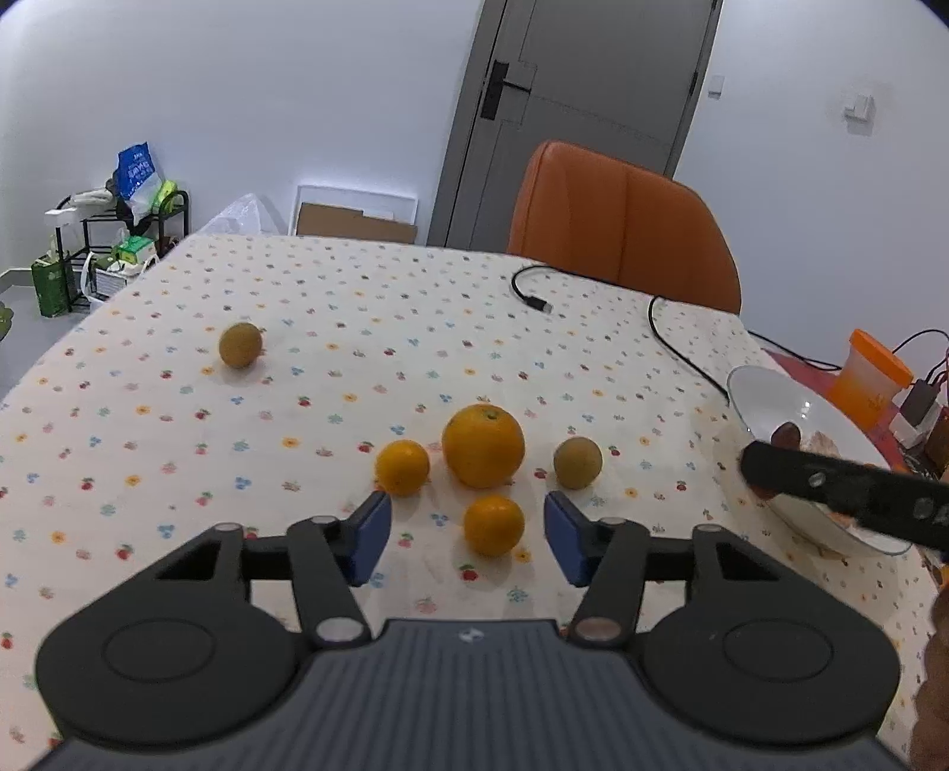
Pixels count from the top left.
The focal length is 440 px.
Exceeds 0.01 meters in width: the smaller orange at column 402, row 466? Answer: Yes.
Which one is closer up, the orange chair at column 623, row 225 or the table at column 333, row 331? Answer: table
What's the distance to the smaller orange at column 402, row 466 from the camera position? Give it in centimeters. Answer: 18.3
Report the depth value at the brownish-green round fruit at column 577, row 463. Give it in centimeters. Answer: 21.2
